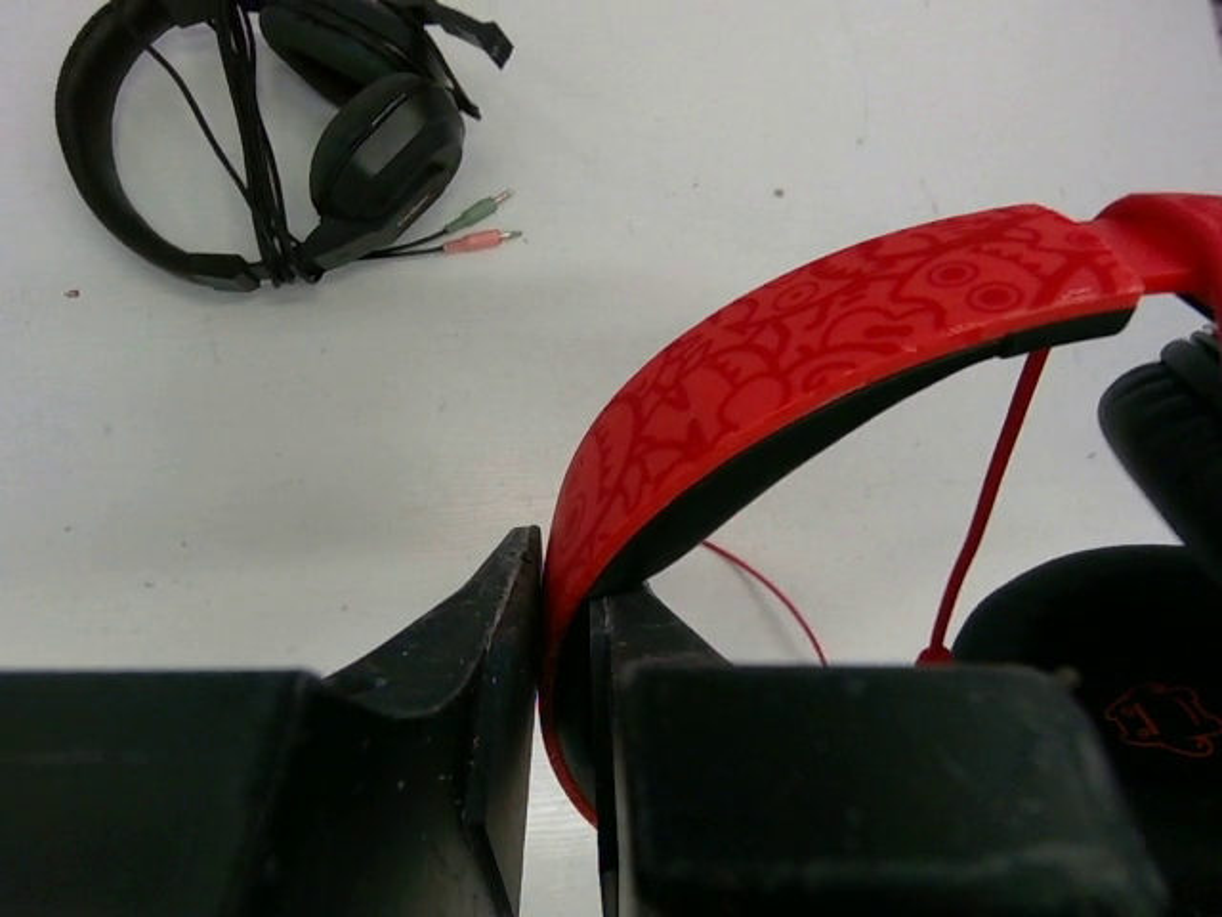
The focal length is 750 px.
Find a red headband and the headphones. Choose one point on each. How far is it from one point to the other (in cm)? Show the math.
Red headband: at (799, 362), depth ≈ 9.6 cm
Headphones: at (388, 153), depth ≈ 36.0 cm
Gap in the image plane ≈ 18.7 cm
Depth gap = 36.0 - 9.6 = 26.4 cm
Distance = √(gap in the image plane² + depth gap²) = √(18.7² + 26.4²) = 32.4 cm
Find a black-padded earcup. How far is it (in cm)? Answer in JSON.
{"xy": [1159, 425], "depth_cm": 12.2}
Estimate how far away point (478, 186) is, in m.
0.44
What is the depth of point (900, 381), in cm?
9.4
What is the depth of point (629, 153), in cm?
46.1
